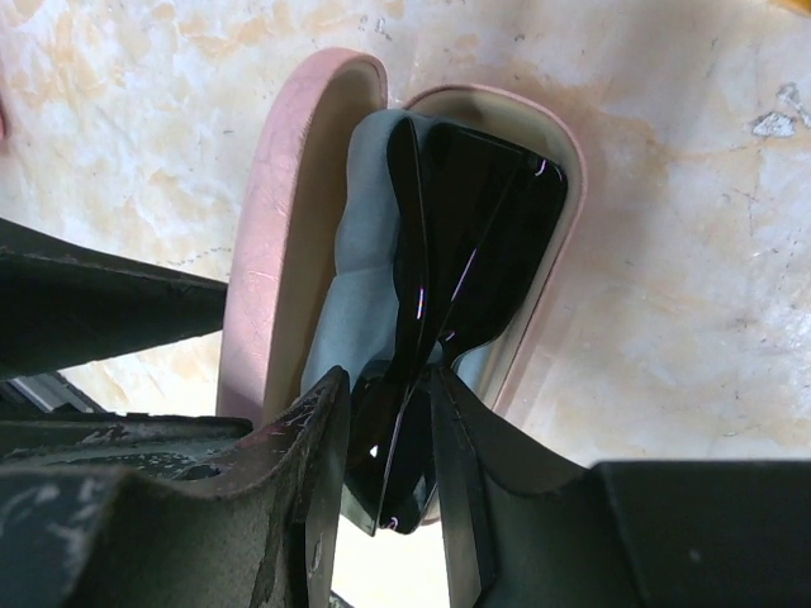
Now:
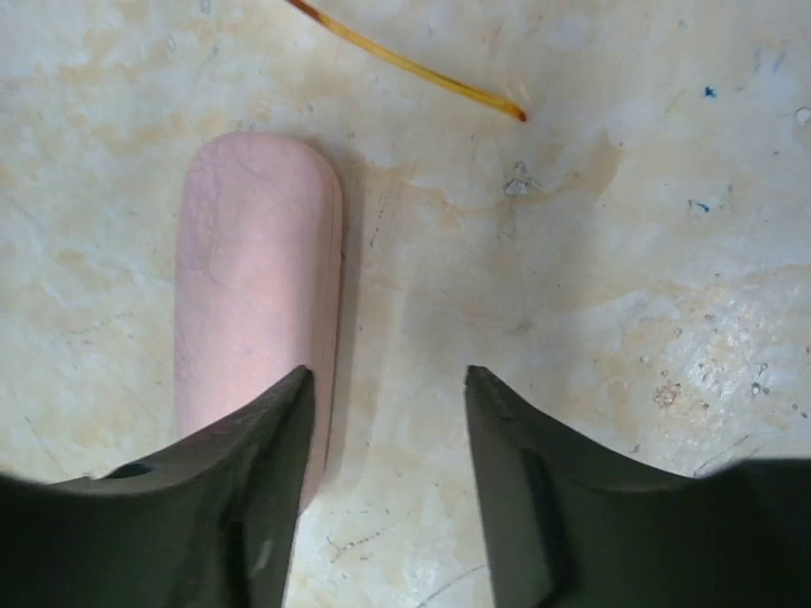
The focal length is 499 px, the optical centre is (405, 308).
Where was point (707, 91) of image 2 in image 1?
out of view
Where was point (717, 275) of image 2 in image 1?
out of view
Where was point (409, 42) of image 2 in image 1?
out of view
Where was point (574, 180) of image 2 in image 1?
out of view
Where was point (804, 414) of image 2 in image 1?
out of view
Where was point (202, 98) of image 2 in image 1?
out of view
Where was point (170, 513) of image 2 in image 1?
on the gripper
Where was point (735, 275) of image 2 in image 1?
out of view
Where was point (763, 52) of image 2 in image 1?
out of view
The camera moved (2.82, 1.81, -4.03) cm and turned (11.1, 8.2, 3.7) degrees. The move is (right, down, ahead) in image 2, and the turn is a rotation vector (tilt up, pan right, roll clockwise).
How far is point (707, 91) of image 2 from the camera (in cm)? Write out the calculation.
In image 1: out of view, so can't triangulate
Depth by eye ≈ 15.0 cm
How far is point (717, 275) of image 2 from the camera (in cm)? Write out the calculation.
In image 1: out of view, so can't triangulate
Depth by eye ≈ 15.6 cm
